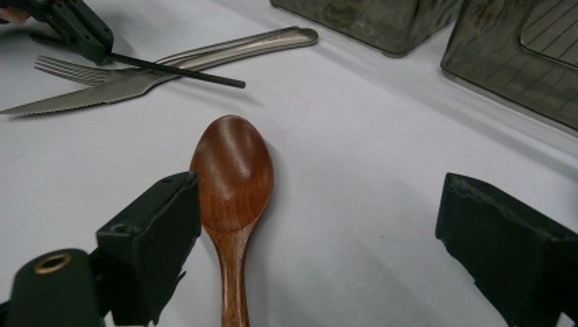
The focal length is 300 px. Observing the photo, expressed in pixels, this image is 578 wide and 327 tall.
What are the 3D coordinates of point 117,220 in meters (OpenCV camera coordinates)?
(-0.036, 0.012, 0.062)

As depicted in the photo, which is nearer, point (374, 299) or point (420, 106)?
point (374, 299)

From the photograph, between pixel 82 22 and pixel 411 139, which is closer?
pixel 411 139

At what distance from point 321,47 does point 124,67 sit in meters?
0.157

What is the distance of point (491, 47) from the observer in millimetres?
161

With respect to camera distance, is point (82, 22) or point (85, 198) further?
point (82, 22)

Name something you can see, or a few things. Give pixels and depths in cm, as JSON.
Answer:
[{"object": "brown wooden spoon", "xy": [233, 179], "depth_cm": 13.6}]

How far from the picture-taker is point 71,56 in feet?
0.841

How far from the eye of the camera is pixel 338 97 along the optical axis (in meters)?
0.189

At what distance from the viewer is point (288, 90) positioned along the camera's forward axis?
0.652 feet

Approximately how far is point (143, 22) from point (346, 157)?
0.254 m

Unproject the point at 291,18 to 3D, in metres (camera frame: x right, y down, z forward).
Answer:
(0.002, -0.129, 0.262)

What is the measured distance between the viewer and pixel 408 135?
0.164 meters

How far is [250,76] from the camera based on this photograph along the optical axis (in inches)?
8.36

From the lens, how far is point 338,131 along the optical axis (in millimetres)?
171

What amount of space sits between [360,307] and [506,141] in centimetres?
11.8

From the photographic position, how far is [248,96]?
0.653 feet

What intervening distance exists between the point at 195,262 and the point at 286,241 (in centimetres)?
4.1
